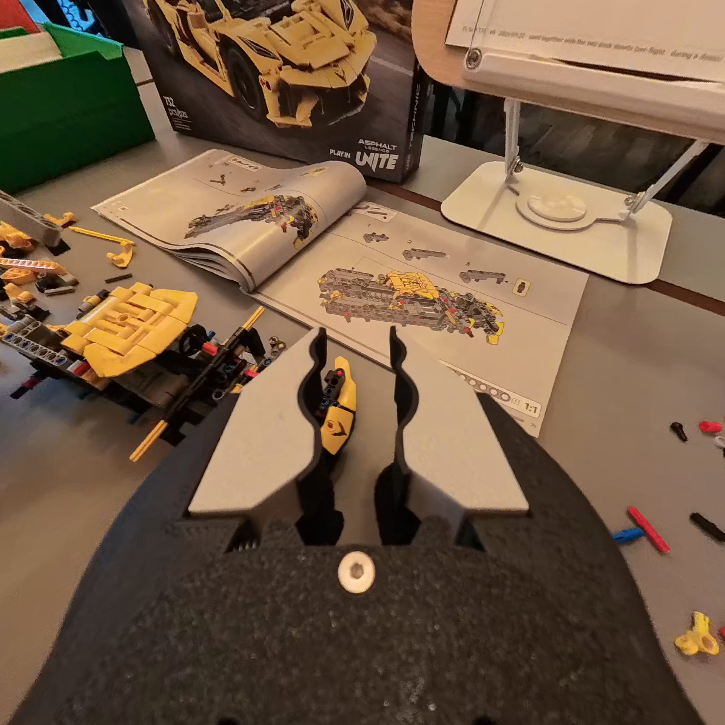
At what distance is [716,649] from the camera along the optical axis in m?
0.142

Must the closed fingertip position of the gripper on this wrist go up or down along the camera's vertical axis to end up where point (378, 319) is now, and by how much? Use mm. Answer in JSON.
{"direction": "up", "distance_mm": 22}

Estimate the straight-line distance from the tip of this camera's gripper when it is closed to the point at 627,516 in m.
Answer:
0.192

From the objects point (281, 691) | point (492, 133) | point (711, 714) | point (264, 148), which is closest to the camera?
point (281, 691)

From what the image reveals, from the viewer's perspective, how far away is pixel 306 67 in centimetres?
33.7

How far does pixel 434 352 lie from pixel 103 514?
0.243 meters

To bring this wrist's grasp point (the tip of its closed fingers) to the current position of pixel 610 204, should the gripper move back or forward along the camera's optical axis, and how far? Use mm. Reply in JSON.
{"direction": "forward", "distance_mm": 202}

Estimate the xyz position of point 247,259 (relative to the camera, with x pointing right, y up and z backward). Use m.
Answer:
(-0.099, 0.088, -0.261)

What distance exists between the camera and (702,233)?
33.1 cm

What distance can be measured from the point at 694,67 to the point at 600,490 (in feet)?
0.865

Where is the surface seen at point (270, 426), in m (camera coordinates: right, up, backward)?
(-0.025, -0.017, -0.082)

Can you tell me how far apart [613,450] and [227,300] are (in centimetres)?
32.2

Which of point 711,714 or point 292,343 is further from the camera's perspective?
point 292,343

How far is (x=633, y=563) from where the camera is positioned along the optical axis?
166 millimetres

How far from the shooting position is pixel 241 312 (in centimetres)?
27.1

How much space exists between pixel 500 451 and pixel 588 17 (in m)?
0.301

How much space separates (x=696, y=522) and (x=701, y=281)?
24.1 centimetres

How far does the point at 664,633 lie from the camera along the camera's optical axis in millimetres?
150

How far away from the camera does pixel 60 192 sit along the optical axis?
38.5 centimetres

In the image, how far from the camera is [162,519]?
0.061m

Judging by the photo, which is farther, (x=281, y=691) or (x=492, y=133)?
(x=492, y=133)

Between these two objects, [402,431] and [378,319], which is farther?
[378,319]

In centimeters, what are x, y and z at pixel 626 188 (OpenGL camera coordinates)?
(145.3, 95.4, -167.3)

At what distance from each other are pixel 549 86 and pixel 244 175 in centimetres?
34.8

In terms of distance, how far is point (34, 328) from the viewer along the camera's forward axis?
217 millimetres

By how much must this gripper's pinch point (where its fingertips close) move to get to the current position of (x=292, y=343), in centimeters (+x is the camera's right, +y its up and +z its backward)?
(-5.8, 0.1, -10.0)

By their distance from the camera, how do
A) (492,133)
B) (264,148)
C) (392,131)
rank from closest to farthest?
(392,131) → (264,148) → (492,133)
